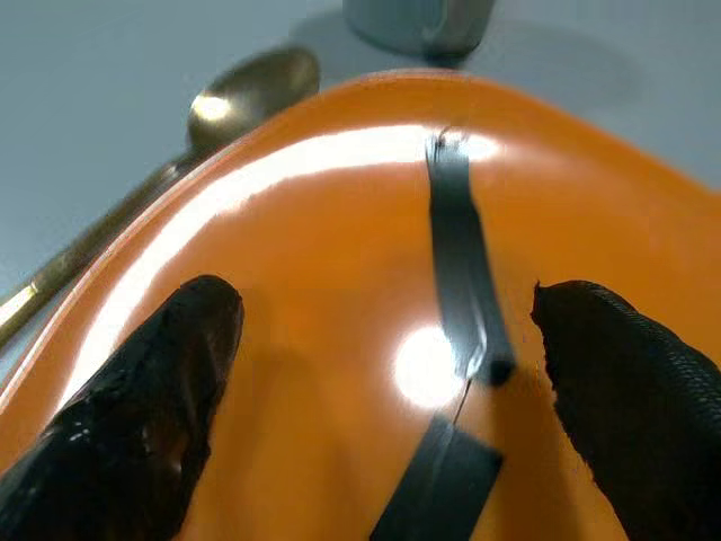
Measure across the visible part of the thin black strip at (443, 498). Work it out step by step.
Physical size ~ 1.7 cm
Edges: (404, 477), (478, 517)
Size in the image = sqrt((478 - 404)**2 + (517 - 477)**2) = 84 px
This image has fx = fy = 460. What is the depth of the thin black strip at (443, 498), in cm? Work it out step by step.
Depth = focal length * physical size / size in the image = 460 * 1.7 / 84 = 9.3 cm
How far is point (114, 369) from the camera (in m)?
0.07
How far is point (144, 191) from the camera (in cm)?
13.9
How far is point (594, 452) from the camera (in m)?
0.08
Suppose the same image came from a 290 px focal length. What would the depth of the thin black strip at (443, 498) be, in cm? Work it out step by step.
Depth = focal length * physical size / size in the image = 290 * 1.7 / 84 = 5.9 cm
